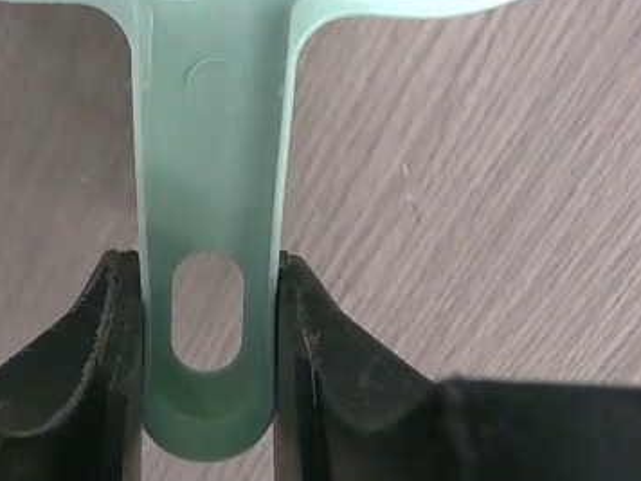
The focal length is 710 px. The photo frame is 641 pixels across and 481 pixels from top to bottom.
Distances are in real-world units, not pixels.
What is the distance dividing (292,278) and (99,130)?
0.069 metres

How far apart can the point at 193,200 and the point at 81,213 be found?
0.070m

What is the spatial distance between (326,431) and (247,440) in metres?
0.058

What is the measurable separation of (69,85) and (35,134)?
0.015 metres

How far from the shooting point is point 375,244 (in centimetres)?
18.8

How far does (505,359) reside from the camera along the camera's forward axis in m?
0.209

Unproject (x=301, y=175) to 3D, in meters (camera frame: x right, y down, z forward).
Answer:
(-0.005, -0.016, 0.176)

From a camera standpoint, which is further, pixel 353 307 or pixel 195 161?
pixel 353 307

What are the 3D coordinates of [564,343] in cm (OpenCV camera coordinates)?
(6.7, 2.8, 20.9)

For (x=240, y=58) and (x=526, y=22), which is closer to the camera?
(x=240, y=58)

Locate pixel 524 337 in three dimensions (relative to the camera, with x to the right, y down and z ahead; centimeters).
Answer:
(5.6, 2.6, 20.7)

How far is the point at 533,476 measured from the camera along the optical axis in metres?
0.037

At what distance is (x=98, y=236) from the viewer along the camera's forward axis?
0.176 m

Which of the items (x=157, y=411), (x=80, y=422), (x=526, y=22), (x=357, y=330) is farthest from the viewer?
(x=526, y=22)

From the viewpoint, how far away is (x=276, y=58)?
10.4 cm

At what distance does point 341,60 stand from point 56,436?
12.3 centimetres

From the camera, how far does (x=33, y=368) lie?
0.083 metres

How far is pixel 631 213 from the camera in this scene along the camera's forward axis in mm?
194

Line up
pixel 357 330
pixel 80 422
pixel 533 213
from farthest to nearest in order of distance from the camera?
pixel 533 213, pixel 357 330, pixel 80 422

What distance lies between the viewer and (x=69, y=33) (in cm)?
15.3

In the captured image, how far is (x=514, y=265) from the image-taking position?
196 millimetres

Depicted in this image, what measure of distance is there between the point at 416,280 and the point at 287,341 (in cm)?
8.8

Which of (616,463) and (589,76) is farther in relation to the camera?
(589,76)
